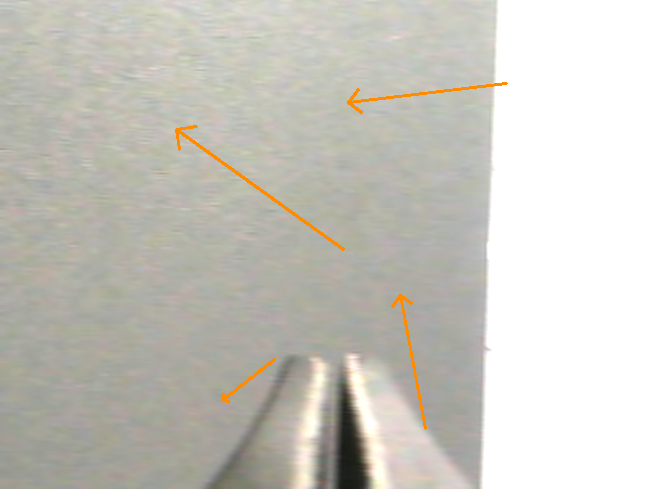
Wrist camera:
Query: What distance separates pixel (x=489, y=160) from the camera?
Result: Close to 393 mm.
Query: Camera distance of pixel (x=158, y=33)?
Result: About 302 mm from the camera.
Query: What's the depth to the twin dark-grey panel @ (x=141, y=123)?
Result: About 306 mm.
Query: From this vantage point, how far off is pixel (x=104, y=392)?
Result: 326 mm.
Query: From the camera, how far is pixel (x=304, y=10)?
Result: Looks like 328 mm.
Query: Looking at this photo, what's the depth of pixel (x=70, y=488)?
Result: Approximately 330 mm.
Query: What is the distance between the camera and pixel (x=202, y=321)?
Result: Pixel (x=202, y=321) sits about 338 mm away.
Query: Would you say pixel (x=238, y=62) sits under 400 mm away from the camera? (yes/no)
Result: yes
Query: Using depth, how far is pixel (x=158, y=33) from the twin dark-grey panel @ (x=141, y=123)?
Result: Around 35 mm, point to point.
